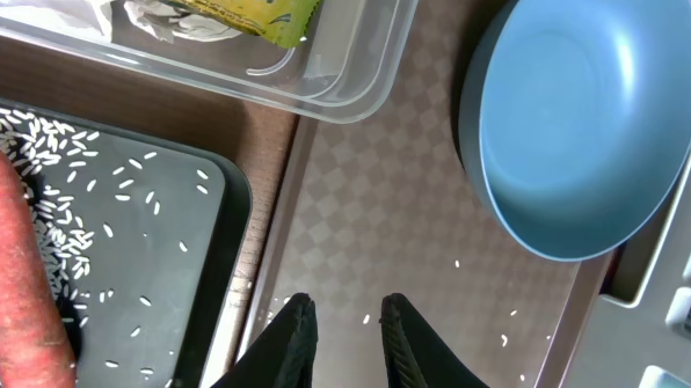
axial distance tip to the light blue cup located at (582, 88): 223 mm.
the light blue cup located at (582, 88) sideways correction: 186 mm right.
